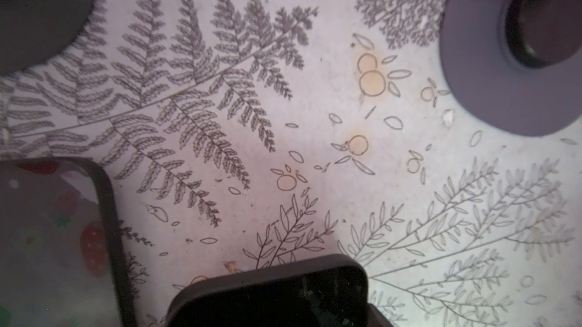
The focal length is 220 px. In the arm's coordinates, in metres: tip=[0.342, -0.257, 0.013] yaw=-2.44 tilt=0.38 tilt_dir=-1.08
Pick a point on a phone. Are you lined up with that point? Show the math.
Phone: at (54, 323)
Where the gripper would land: (276, 306)
Gap right in the image ≈ -0.086 m
Gap up in the image ≈ 0.003 m
Image right, in the arm's axes = (cos(yaw), sin(yaw)) = (cos(-2.44), sin(-2.44)) = (-0.764, -0.645)
Image up, in the arm's axes = (-sin(yaw), cos(yaw)) = (0.645, -0.764)
Move = gap right × image right + gap up × image up = -0.086 × (-0.764, -0.645) + 0.003 × (0.645, -0.764) = (0.068, 0.053) m
New position = tip + move = (0.342, -0.257) + (0.068, 0.053) = (0.410, -0.204) m
Distance to move = √(0.068² + 0.053²) = 0.086 m
Lined up (within 0.02 m)? 0.086 ≥ 0.02, so no
